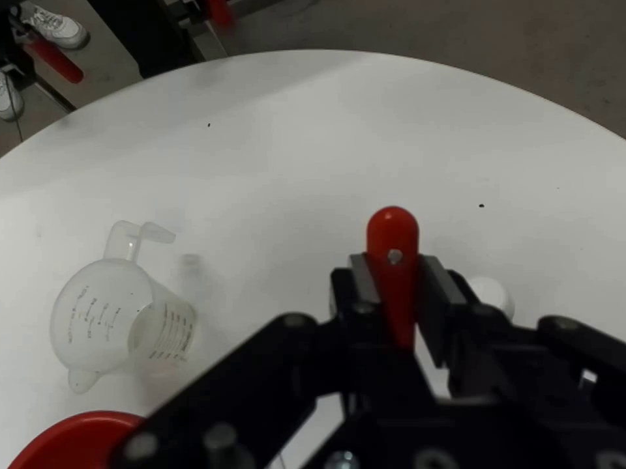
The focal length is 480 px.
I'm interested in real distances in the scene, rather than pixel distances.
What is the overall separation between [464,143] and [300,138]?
0.479ft

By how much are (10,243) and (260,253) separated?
0.270 metres

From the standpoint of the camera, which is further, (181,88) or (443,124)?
(181,88)

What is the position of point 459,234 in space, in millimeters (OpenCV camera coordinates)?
(116, 0, 382)

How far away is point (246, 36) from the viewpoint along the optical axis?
1573 millimetres

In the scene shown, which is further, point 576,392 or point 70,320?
point 70,320

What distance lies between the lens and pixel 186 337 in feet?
1.262

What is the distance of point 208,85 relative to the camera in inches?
19.50

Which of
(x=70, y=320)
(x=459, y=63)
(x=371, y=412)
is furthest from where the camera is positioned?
(x=459, y=63)

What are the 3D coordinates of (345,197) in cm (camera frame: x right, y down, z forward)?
(2.8, -3.3, 41.6)

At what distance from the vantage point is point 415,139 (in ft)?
1.372

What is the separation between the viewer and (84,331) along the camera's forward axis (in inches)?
12.97

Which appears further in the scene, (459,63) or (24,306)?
(459,63)

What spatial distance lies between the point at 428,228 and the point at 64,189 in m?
0.369

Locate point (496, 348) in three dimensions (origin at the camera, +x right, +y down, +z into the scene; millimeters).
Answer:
(40, 25, 105)

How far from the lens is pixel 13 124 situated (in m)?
1.658

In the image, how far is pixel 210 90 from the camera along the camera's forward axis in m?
0.492

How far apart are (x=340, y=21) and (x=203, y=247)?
4.198 ft

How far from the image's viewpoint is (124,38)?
609 millimetres

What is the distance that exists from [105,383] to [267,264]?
6.89 inches

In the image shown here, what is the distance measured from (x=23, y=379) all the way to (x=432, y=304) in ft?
1.400

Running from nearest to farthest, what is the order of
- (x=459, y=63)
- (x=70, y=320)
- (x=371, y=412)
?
1. (x=371, y=412)
2. (x=70, y=320)
3. (x=459, y=63)

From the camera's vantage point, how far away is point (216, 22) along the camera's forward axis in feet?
1.751
